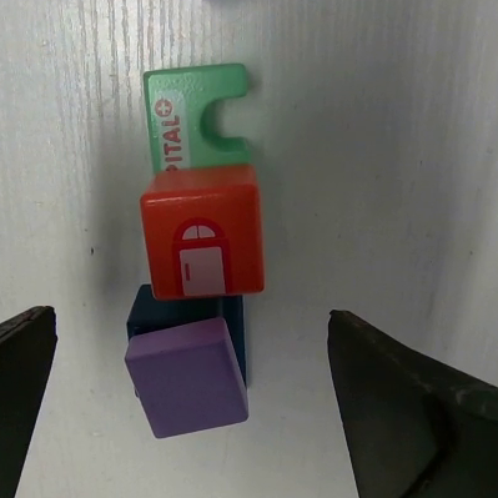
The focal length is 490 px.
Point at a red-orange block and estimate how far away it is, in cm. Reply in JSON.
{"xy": [200, 214], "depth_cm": 12.2}
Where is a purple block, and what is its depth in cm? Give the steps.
Pixel: (184, 370)
Edges: (136, 390), (238, 367)
Size in the image = sqrt((238 - 136)^2 + (390 - 367)^2) = 105 px
Physical size ≈ 3.1 cm
Distance = focal length * physical size / size in the image = 490 * 3.1 / 105 = 14.5 cm
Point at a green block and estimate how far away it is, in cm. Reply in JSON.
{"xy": [184, 95], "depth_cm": 14.0}
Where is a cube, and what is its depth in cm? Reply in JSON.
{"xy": [150, 313], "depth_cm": 15.7}
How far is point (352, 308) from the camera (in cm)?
19.6
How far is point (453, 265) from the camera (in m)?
0.187
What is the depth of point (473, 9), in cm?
15.5
